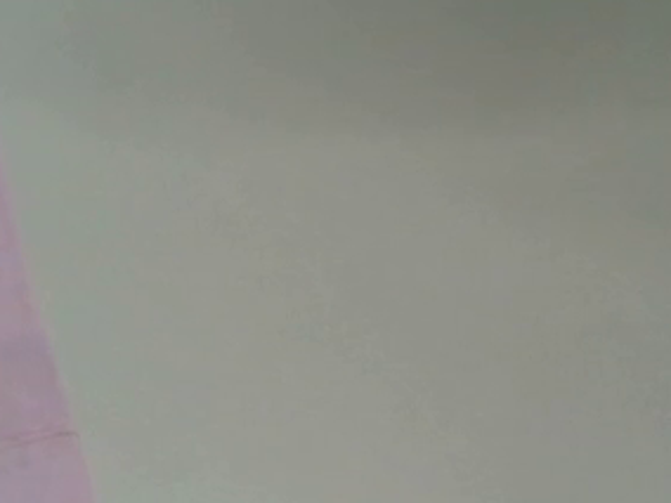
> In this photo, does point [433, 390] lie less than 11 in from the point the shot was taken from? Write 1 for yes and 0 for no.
1
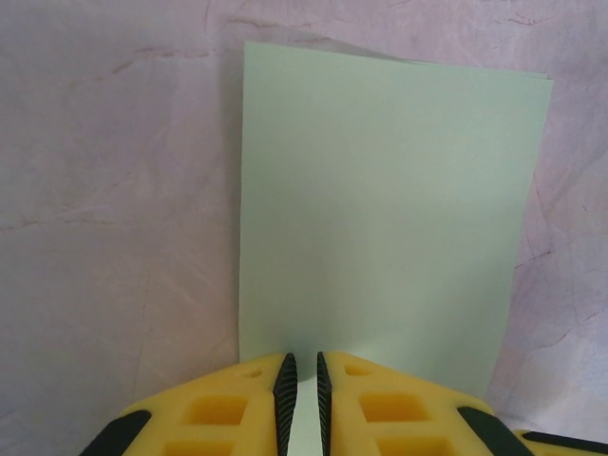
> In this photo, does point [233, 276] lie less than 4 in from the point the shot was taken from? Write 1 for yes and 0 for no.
1
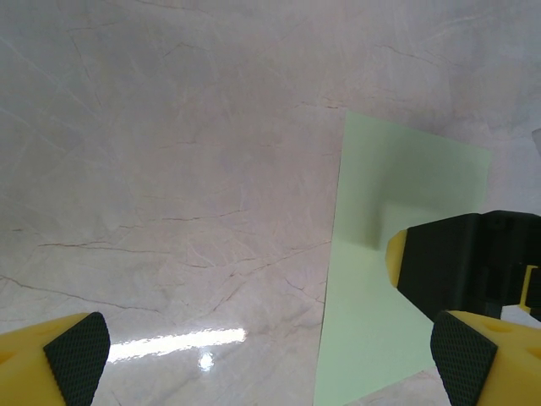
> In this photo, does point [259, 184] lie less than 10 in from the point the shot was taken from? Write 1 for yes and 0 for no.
1
